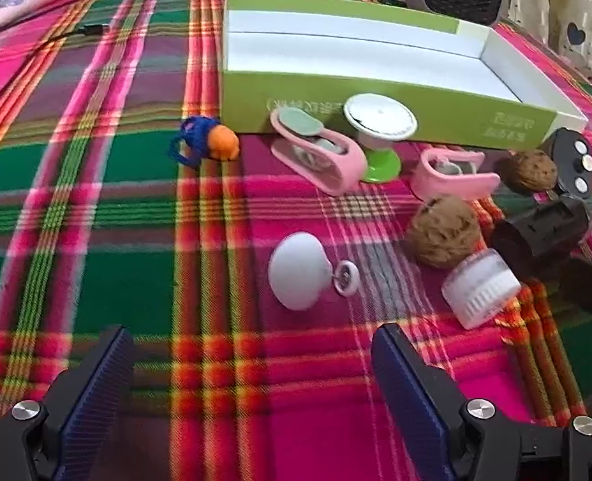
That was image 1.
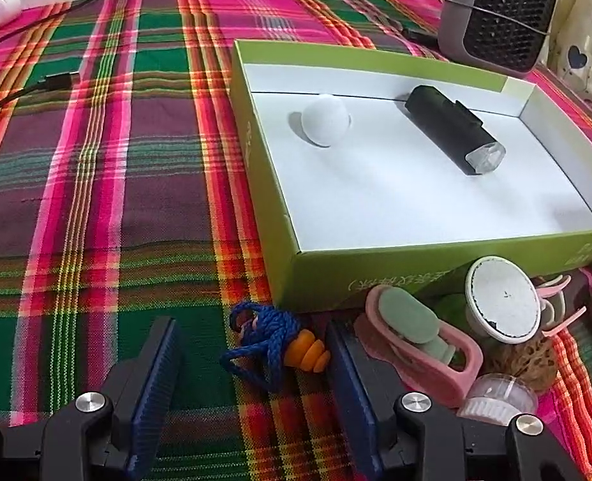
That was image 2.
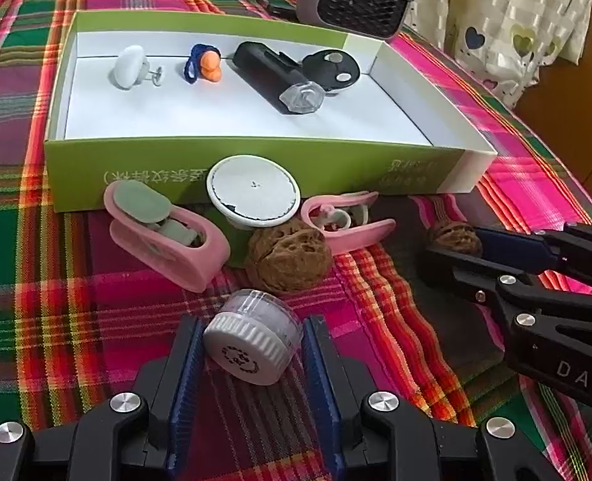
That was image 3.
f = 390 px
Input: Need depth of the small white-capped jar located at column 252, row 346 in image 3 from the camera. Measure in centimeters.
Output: Around 10.7 cm
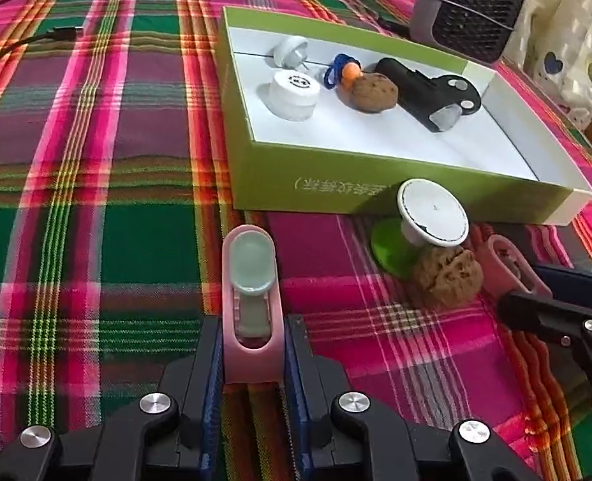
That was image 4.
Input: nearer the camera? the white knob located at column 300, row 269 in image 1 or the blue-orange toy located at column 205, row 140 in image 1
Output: The white knob
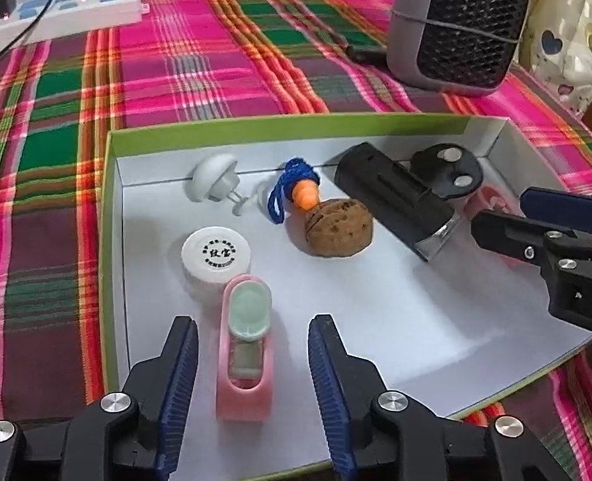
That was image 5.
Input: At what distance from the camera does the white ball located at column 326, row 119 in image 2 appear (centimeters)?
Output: Around 18.5 cm
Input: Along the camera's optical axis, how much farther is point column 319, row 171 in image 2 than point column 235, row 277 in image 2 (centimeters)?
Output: Around 4.4 cm
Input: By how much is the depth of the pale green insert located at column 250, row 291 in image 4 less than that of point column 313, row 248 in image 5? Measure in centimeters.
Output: 5.1 cm
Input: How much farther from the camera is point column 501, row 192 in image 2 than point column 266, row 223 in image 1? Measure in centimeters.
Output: 4.7 cm
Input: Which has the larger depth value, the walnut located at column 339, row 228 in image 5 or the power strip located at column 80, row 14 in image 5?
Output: The power strip
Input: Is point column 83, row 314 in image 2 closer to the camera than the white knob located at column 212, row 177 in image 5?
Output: Yes
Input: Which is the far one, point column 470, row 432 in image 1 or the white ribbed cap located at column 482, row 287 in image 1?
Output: The white ribbed cap located at column 482, row 287 in image 1
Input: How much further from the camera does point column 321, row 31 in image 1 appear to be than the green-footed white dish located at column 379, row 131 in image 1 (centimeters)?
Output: Around 12.6 cm
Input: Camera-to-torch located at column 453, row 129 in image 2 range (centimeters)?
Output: Around 21.1 cm
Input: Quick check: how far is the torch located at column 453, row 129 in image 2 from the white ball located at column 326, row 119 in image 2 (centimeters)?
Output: Around 8.2 cm
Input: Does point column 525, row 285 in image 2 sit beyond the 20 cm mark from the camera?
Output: No
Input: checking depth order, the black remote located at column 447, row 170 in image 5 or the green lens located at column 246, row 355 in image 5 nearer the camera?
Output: The green lens
